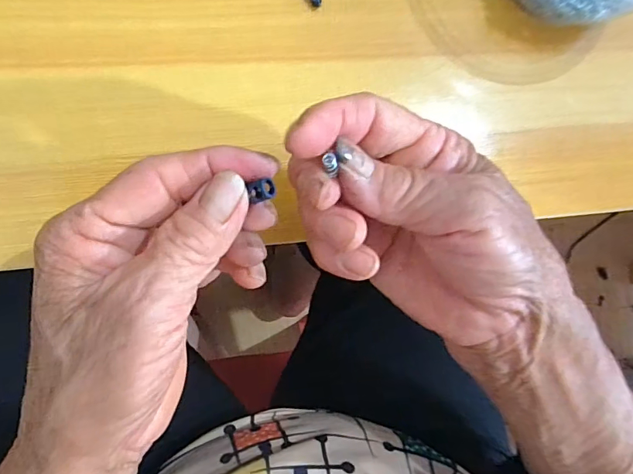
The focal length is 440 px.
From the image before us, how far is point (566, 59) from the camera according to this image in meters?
0.30

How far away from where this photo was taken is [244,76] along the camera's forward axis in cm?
23.5

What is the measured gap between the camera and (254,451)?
26.8 centimetres

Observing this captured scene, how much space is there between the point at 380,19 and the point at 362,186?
144 millimetres

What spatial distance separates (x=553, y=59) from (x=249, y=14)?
7.57 inches

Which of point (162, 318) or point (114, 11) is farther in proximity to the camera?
point (114, 11)

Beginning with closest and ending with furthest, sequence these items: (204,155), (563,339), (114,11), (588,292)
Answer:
(204,155) < (563,339) < (114,11) < (588,292)

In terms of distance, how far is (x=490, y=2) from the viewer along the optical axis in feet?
0.92

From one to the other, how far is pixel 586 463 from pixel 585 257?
0.77m

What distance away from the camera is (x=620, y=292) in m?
0.94

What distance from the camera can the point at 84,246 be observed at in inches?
5.65

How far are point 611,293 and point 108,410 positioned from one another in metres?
1.03

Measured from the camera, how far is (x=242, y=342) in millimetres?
730

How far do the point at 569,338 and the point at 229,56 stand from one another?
0.21 meters

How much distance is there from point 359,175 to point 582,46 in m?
0.22

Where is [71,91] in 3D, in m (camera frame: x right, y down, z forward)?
(-0.125, -0.074, 0.211)

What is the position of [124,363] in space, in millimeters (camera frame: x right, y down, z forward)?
(-60, 40, 131)

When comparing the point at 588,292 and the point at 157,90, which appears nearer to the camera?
the point at 157,90

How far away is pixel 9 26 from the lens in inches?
8.05

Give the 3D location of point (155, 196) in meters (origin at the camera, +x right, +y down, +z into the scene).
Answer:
(-0.058, -0.015, 0.150)

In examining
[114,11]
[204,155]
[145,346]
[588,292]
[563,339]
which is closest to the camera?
[145,346]

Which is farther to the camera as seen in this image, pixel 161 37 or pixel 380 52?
pixel 380 52

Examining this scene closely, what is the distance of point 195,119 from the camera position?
0.23 metres
